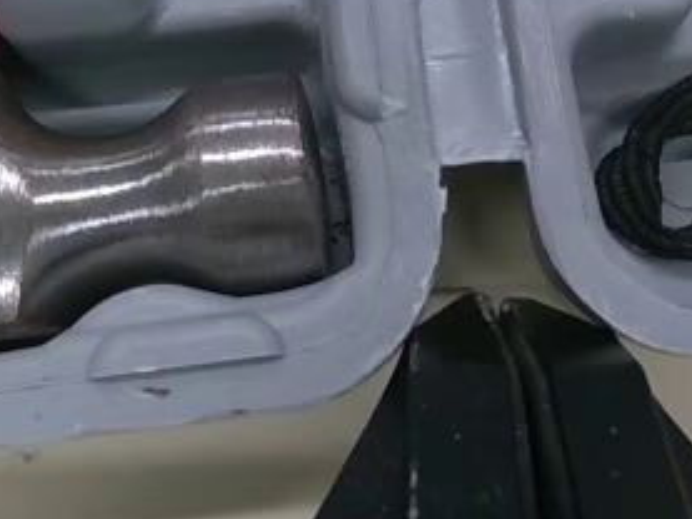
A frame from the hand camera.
camera to the surface at 505,500 distance pls
A rough figure will do.
=> The surface at 505,500 appears at a camera distance of 7cm.
I need the actual distance from the surface at 36,1 to the surface at 505,500, not the on-screen one. A rough figure will do.
=> Taking depth into account, the surface at 36,1 and the surface at 505,500 are 7cm apart.
What's the distance between the surface at 206,258 and the surface at 123,13? A rough figure will do.
=> Between the surface at 206,258 and the surface at 123,13, the distance is 3cm.
Please report the distance between the lens and the surface at 123,13. A rough figure will do.
=> In this image, the depth of the surface at 123,13 is roughly 10cm.
